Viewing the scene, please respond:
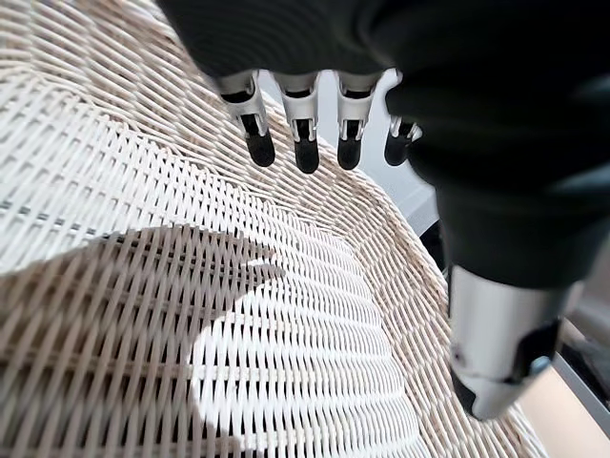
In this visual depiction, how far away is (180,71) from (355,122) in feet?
0.378

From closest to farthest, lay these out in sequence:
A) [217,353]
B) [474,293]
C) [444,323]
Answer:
1. [474,293]
2. [217,353]
3. [444,323]

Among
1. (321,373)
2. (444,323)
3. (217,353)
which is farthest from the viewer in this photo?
(444,323)

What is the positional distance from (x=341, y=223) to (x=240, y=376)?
0.615 feet

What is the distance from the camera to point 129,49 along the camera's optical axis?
163mm

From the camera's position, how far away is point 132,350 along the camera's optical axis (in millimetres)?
110

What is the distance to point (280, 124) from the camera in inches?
8.54

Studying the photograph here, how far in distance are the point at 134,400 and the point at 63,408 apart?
0.020 meters

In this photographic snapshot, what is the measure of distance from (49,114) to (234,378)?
154mm

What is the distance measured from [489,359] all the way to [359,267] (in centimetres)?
22.0

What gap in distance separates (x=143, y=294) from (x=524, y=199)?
13.4 centimetres

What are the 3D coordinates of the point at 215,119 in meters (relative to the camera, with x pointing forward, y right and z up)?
(0.199, -0.064, 0.084)

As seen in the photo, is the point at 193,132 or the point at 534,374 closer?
the point at 534,374

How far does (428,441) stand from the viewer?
195 mm

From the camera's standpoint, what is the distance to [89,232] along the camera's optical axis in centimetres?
12.5

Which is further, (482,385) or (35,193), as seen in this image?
(35,193)

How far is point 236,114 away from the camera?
12.1cm

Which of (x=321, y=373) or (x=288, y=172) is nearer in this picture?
(x=321, y=373)

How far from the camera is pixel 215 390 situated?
12.2cm

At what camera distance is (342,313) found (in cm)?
22.0

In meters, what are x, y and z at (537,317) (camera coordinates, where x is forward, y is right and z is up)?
(0.058, 0.044, -0.014)

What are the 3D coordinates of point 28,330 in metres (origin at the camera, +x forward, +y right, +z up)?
(0.093, -0.089, -0.027)

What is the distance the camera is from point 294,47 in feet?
0.219
